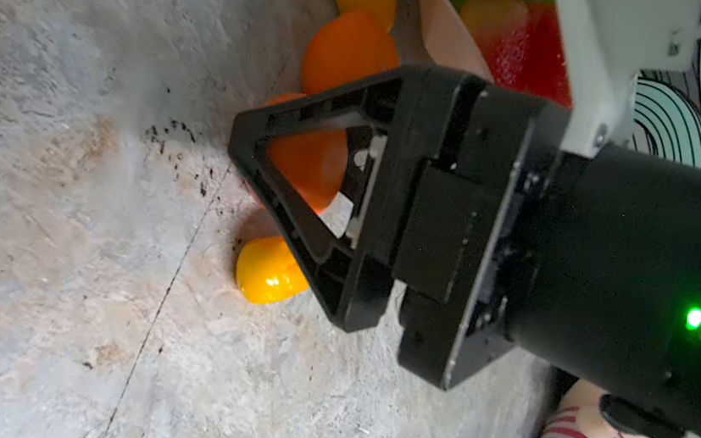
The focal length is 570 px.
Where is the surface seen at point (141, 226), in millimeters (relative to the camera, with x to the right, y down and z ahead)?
(-69, 2, 179)

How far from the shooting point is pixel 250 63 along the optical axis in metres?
0.214

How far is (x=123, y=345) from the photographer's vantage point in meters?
0.176

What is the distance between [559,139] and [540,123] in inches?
0.68

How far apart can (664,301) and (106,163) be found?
0.491 feet

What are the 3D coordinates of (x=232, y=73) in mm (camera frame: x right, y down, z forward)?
(-45, -50, 207)

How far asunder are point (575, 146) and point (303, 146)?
0.090m

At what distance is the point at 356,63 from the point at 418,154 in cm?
9.8

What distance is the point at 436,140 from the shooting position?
13.4 centimetres

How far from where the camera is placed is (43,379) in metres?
0.155

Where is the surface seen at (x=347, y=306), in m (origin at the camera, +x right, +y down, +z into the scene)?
(-0.002, 0.021, 0.147)

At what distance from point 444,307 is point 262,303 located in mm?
114

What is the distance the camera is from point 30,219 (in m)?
0.150

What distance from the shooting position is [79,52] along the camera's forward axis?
15.8 cm

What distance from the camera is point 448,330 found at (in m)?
0.130

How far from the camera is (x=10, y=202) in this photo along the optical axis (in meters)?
0.145

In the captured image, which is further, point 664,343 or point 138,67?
point 138,67

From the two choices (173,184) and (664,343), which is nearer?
(664,343)

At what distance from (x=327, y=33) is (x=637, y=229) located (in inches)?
5.31

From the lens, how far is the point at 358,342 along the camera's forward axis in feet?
0.934
